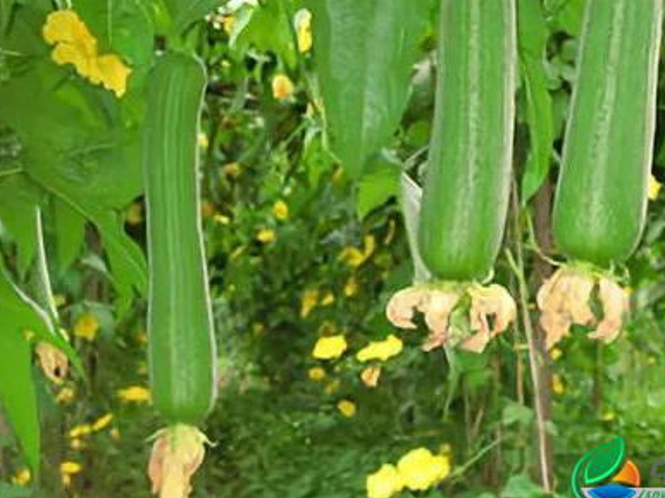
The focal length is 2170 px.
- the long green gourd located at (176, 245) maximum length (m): 0.26
